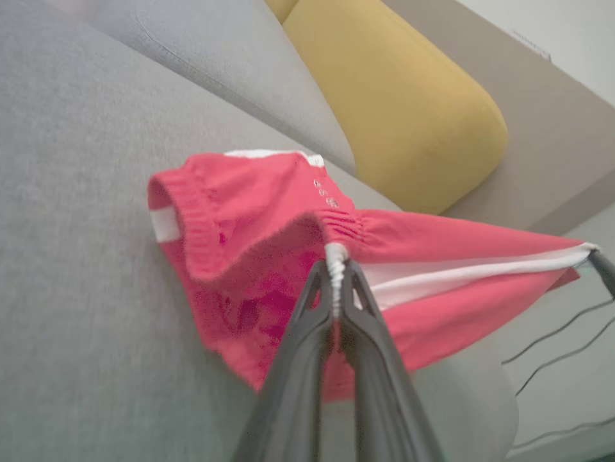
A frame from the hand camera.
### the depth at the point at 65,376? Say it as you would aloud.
One hundred twenty-nine millimetres

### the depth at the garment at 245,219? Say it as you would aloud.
One hundred seventy-four millimetres

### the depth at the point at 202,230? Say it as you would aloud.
One hundred sixty-two millimetres

